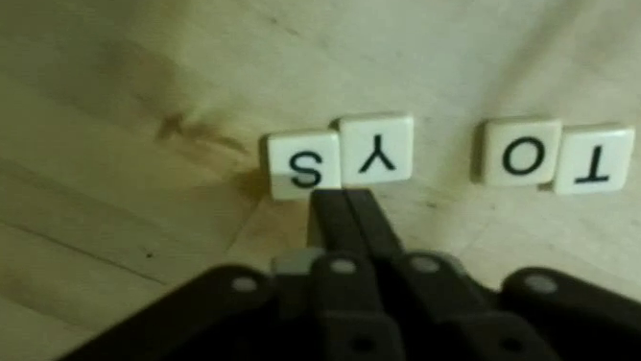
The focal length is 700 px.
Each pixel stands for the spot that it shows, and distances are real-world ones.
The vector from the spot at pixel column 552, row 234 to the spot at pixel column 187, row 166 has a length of 10.6 cm.
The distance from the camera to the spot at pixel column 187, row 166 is 18.7 cm.
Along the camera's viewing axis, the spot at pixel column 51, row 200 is 18.7 cm out.
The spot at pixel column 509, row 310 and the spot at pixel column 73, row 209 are 11.9 cm apart.
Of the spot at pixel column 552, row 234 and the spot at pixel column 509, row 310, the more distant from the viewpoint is the spot at pixel column 552, row 234.
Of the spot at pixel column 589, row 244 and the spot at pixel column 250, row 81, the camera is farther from the spot at pixel column 589, row 244.
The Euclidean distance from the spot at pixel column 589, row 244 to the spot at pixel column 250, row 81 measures 11.1 cm.
